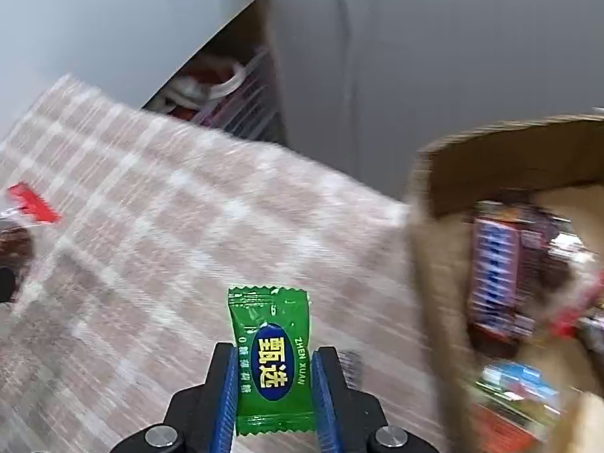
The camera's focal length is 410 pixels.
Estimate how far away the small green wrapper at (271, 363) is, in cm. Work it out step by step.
Real span ~ 4.3 cm
Opposite edges: (267, 287), (275, 431)
Apparent span = sqrt((275 - 267)**2 + (431 - 287)**2) = 144 px
Depth = focal length * real span / apparent span = 410 * 4.3 / 144 = 12.2 cm
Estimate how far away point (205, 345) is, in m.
0.214
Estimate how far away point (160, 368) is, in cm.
21.2
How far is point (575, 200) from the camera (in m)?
0.206
